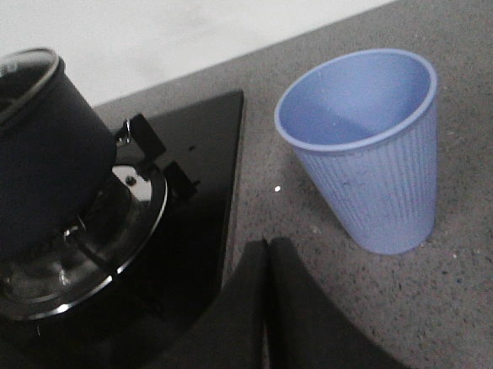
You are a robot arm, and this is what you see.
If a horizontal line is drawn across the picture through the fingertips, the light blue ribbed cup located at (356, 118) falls above it.
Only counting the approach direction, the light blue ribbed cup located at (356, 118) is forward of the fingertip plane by 14.9 centimetres.
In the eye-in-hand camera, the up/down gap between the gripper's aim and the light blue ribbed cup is 0.4 centimetres up.
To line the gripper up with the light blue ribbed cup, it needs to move 5.3 centimetres right.
